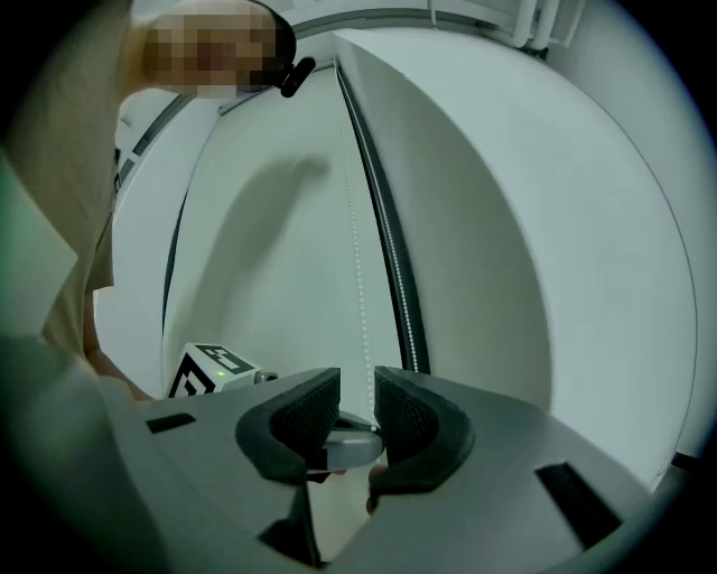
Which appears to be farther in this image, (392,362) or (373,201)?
(373,201)

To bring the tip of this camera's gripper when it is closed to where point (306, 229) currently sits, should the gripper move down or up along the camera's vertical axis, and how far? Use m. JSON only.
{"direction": "up", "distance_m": 0.164}

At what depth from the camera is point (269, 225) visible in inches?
13.13

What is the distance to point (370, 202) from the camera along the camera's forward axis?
1.017 feet

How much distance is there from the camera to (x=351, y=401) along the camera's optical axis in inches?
9.44

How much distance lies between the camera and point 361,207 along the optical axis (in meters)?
0.311

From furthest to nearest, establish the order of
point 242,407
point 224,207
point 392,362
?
1. point 224,207
2. point 392,362
3. point 242,407

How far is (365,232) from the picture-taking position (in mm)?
298

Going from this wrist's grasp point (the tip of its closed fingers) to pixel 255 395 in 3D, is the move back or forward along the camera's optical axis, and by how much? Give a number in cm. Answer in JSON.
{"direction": "back", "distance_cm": 4.3}

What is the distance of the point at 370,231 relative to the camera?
29.7 cm

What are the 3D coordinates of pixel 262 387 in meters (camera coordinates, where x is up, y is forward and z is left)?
(-0.050, 0.072, 0.046)

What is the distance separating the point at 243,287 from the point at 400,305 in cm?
30.3

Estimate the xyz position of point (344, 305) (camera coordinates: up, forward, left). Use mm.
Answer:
(-31, 275, 18)

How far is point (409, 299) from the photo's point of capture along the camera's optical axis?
0.871ft

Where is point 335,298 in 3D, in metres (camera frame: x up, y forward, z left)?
(-0.021, 0.279, 0.033)

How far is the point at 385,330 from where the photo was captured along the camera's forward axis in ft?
0.846

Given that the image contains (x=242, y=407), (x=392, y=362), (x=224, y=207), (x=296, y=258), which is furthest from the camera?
(x=224, y=207)

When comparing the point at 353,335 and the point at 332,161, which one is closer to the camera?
the point at 353,335

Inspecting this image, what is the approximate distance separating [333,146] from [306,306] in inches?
15.97

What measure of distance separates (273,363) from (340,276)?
193 mm

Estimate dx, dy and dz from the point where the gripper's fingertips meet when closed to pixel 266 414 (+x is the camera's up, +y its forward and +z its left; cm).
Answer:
(0.3, -5.4, 2.8)

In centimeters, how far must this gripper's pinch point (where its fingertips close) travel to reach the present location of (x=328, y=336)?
16.6

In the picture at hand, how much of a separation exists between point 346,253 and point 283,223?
15.7 centimetres

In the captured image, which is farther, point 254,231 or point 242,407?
point 254,231

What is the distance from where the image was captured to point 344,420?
5.36 inches

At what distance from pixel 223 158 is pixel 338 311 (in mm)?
739

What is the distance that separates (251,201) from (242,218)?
0.164ft
